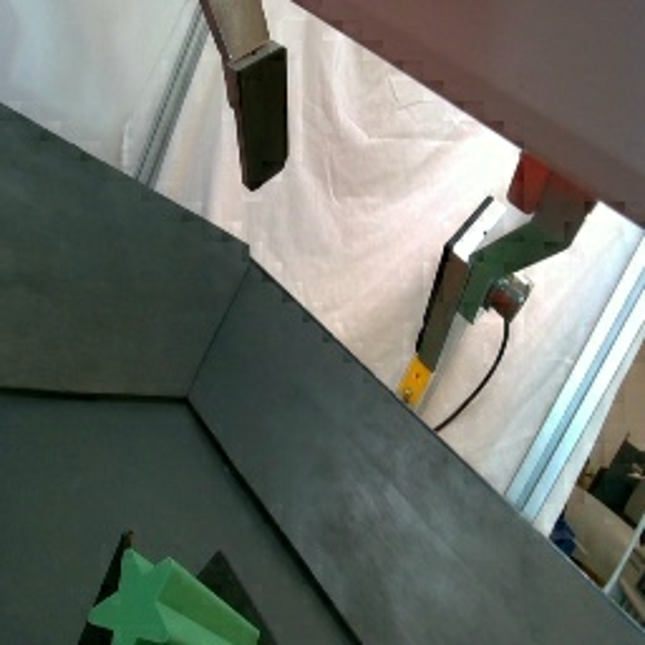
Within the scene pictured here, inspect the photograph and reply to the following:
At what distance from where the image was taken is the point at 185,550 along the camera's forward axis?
0.342 meters

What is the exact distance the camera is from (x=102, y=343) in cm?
42.8

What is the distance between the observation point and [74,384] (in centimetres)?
39.8

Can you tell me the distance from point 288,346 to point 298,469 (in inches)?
5.75

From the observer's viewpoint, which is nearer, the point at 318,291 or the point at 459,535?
the point at 459,535

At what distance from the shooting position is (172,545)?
338mm

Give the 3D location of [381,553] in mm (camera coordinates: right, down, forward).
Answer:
(70, 180, 414)

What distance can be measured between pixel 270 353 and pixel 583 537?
2.165 metres

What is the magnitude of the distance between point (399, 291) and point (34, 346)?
0.498 m

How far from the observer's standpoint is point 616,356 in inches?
18.80

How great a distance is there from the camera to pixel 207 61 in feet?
3.085

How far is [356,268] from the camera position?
71.1cm

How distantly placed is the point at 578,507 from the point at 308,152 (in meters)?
2.120

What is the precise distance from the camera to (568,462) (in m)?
0.486

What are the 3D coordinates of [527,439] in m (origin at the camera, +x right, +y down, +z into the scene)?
(0.283, 0.114, 0.520)

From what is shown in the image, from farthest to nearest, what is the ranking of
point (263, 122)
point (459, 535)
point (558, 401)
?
point (558, 401)
point (459, 535)
point (263, 122)

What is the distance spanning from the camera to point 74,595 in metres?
0.259

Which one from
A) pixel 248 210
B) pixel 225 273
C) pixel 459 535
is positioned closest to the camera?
pixel 459 535

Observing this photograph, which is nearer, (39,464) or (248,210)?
(39,464)

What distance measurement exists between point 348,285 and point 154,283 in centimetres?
33.9

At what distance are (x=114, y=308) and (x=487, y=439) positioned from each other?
1.627 ft

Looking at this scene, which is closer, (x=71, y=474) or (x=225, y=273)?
(x=71, y=474)

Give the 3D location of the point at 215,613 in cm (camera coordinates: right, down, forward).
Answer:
(-5.2, 11.2, 20.3)
